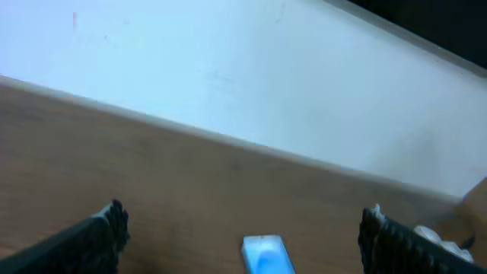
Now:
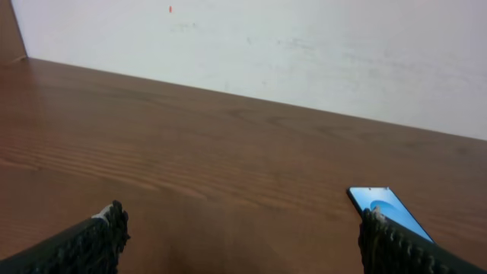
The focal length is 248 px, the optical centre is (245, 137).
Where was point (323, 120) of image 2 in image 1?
[235, 154]
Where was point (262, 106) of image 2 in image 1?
[176, 134]
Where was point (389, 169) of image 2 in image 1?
[284, 212]
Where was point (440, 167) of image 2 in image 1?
[327, 207]
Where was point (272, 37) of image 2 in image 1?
[190, 67]
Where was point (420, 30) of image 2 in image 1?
[325, 84]
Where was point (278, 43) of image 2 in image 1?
[196, 73]
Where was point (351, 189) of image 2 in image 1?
[244, 240]
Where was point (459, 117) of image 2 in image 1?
[350, 157]
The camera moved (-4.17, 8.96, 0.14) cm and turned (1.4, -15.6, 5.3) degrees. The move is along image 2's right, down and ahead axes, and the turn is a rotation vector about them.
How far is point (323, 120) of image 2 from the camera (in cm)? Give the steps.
Same point in image 1: (235, 154)
Lens distortion: small
Corrected for the turn = (235, 154) rotated by (-1.4, 15.6, -5.3) degrees = (306, 158)
Disparity in y = 158 - 120 = 38 px
Pixels from centre = 158 - 137 = 21 px
Depth = (focal length · move down - pixels from centre · move ahead) / disparity = (248 · 8.96 - 21 · 0.14) / 38 = (2222.08 - 2.94) / 38 = 2219.14 / 38 = 58.4 cm
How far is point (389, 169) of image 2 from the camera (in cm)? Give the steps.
Same point in image 1: (284, 212)
Lens distortion: small
Corrected for the turn = (284, 212) rotated by (-1.4, 15.6, -5.3) degrees = (367, 218)
Disparity in y = 218 - 169 = 49 px
Pixels from centre = 218 - 137 = 81 px
Depth = (focal length · move down - pixels from centre · move ahead) / disparity = (248 · 8.96 - 81 · 0.14) / 49 = (2222.08 - 11.34) / 49 = 2210.74 / 49 = 45.1 cm
